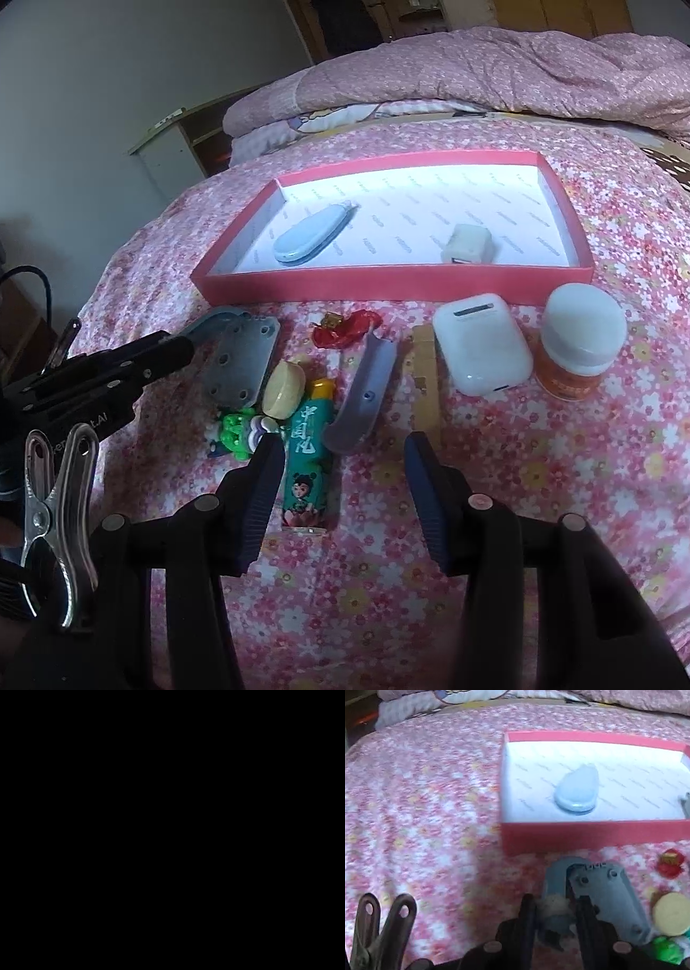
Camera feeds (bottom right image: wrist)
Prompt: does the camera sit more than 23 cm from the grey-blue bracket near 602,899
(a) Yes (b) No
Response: b

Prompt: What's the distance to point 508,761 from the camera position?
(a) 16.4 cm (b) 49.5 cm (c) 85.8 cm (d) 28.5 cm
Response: d

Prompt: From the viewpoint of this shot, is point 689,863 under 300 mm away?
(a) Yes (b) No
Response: a

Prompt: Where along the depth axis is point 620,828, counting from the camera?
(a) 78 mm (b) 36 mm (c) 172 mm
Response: c

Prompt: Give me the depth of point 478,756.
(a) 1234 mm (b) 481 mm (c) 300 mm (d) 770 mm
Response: c

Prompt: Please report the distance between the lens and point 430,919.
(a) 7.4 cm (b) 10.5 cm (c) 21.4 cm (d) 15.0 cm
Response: d

